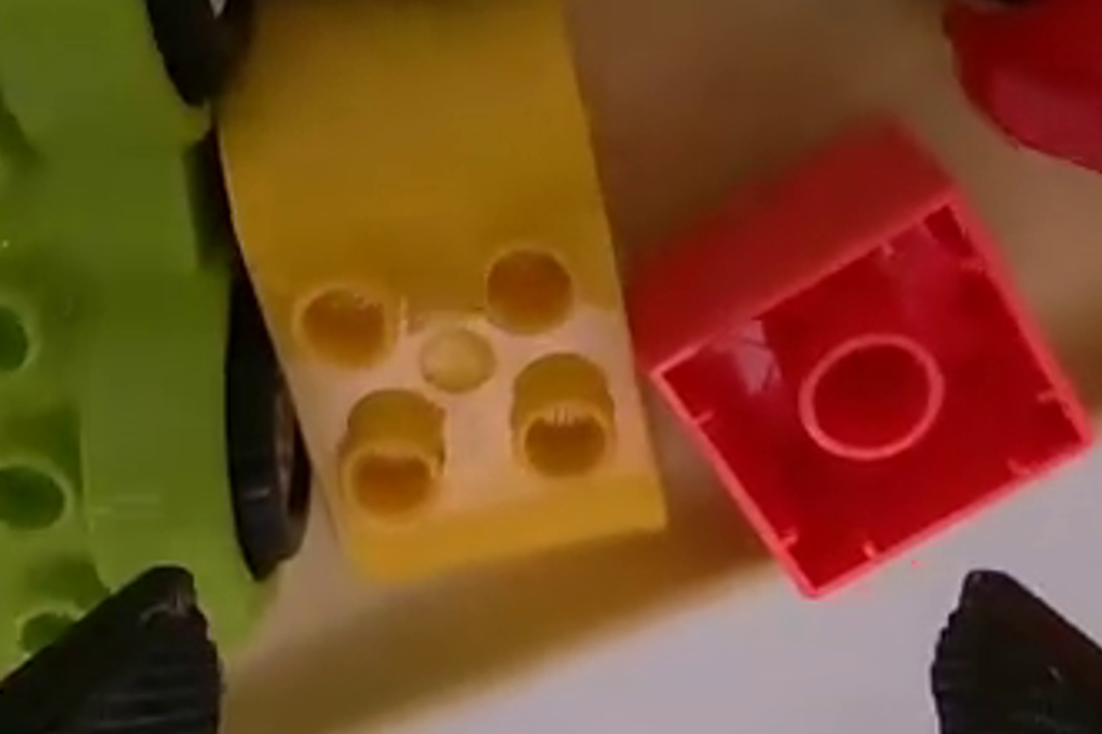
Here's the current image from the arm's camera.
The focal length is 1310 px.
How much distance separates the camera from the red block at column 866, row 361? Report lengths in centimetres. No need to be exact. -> About 13 cm
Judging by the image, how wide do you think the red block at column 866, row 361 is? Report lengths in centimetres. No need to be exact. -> About 3 cm
